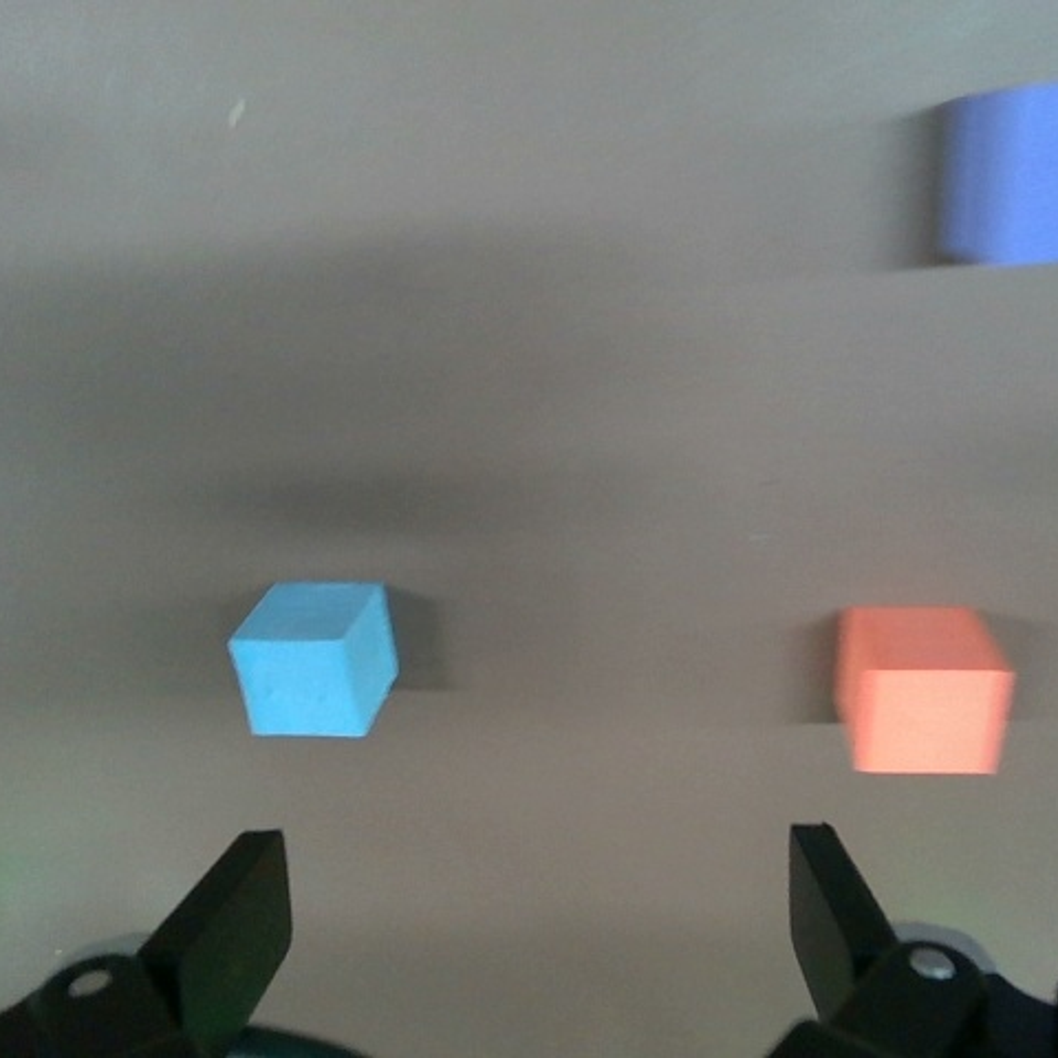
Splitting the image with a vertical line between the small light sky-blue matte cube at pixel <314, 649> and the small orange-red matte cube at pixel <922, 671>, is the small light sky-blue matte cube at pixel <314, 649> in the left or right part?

left

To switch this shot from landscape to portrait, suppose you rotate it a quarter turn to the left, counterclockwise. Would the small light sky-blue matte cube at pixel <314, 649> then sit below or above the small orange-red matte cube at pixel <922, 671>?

below

